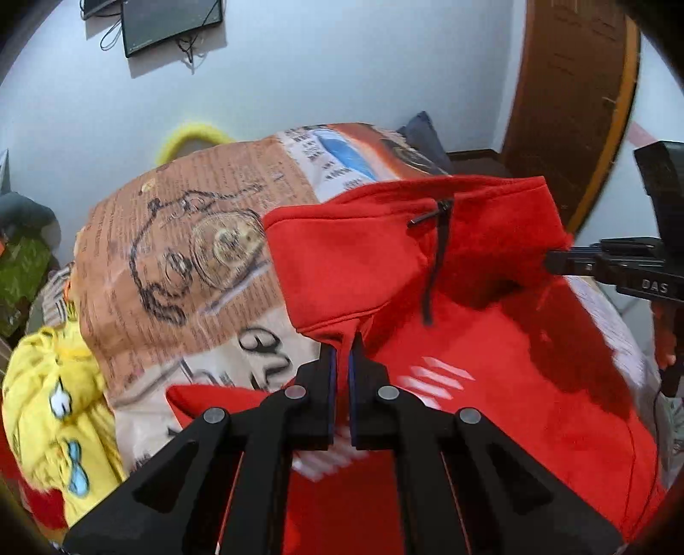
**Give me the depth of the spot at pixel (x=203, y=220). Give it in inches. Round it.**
13

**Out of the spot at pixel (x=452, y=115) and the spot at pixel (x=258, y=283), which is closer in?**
spot at pixel (x=258, y=283)

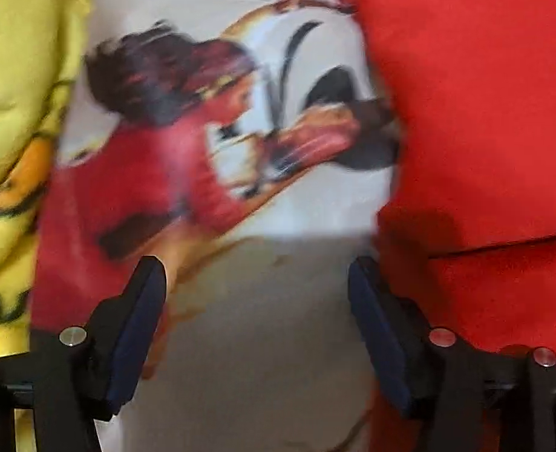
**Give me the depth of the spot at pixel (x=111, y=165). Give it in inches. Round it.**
6

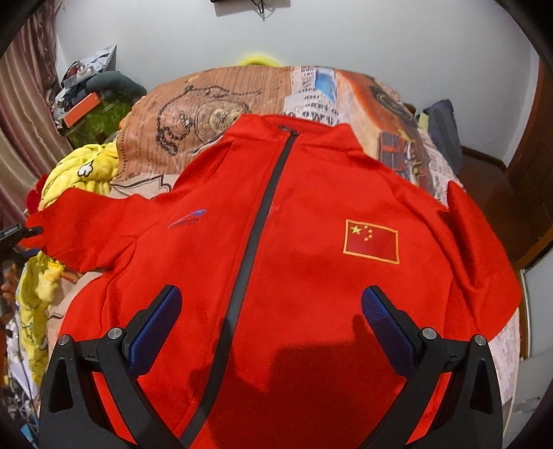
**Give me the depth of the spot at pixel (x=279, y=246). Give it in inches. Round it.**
8

